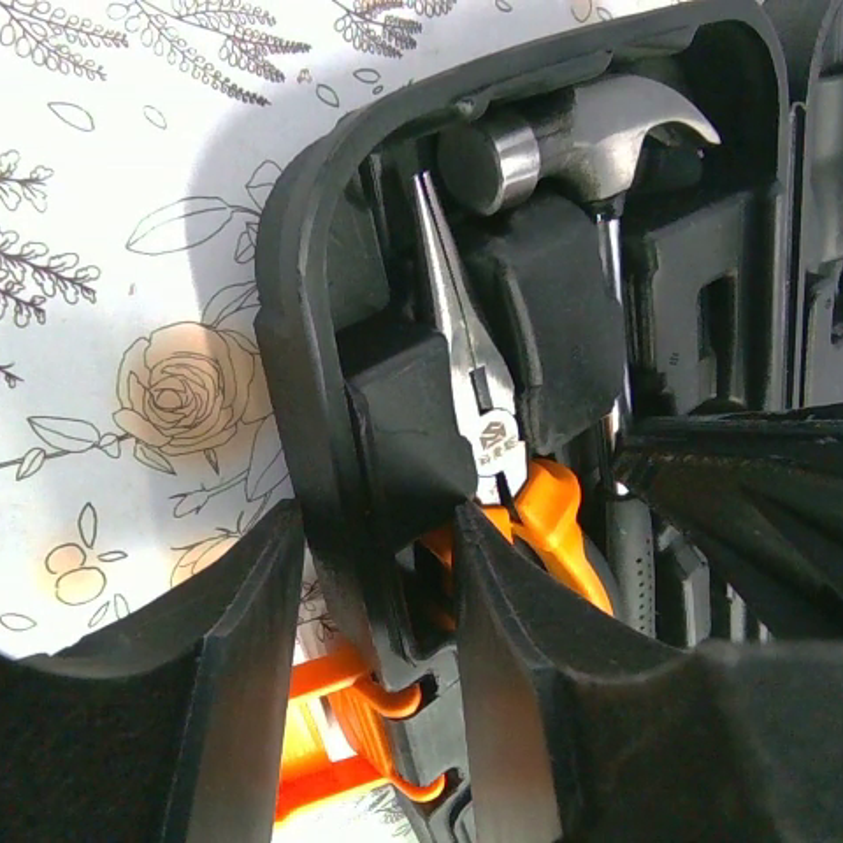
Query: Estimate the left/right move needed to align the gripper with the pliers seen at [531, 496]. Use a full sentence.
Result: Taken left-right from the claw, the pliers seen at [531, 496] is located 1.4 in to the right.
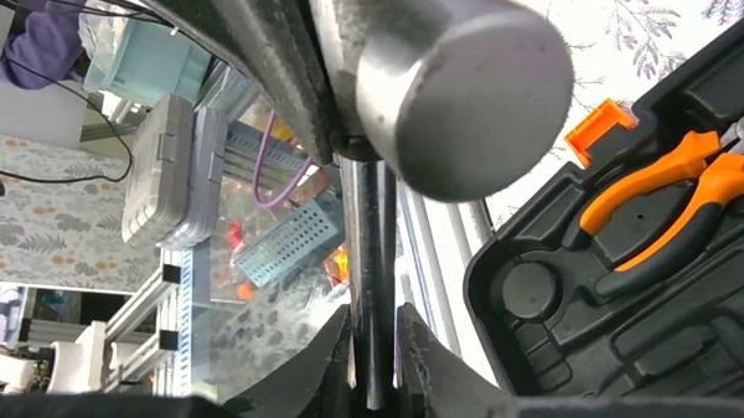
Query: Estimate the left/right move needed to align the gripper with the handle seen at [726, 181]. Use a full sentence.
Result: Taken left-right from the claw, the handle seen at [726, 181] is located 6.5 in to the right.
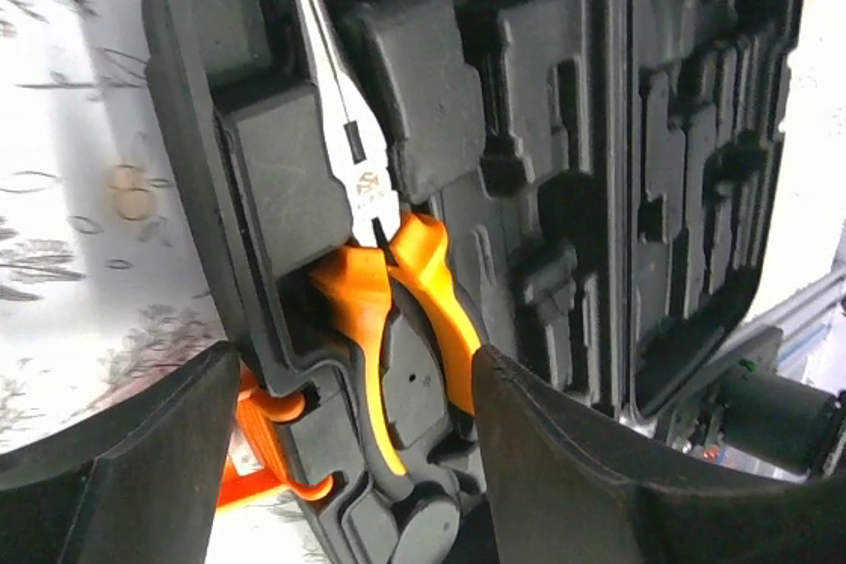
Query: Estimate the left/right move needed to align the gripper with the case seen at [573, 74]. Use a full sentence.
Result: Taken left-right from the claw, the case seen at [573, 74] is located 2.6 in to the right.
